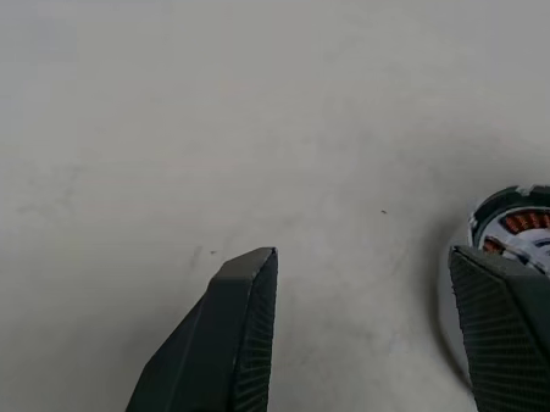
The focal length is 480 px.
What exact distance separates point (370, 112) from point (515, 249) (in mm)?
109

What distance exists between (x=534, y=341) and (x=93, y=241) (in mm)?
149

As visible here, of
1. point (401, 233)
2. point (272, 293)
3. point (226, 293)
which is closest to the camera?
point (226, 293)

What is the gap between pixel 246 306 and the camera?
7.3cm

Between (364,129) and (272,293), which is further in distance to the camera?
(364,129)

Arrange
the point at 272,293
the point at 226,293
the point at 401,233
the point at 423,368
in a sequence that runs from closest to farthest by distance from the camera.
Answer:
the point at 226,293 → the point at 272,293 → the point at 423,368 → the point at 401,233

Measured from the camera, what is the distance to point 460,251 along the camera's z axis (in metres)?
0.099

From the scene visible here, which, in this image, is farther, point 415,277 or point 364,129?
point 364,129

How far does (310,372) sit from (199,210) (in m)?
0.075

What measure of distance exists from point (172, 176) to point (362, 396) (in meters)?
0.112

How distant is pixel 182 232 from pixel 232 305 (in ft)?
0.375

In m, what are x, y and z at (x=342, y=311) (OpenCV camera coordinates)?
(0.025, 0.040, 0.178)

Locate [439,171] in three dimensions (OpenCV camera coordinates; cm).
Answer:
(8.3, -1.8, 23.8)

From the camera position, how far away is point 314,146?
228mm

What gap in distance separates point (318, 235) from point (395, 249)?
34 mm

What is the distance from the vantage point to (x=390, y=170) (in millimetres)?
231

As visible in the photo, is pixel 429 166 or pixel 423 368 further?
pixel 429 166

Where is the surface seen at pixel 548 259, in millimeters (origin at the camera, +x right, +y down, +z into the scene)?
(107, 21, 180)

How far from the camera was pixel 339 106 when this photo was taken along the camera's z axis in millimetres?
253

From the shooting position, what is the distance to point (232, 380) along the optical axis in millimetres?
62

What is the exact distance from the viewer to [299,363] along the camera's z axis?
161mm

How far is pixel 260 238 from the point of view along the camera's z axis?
0.621 ft

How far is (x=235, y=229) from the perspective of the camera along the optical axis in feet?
0.622
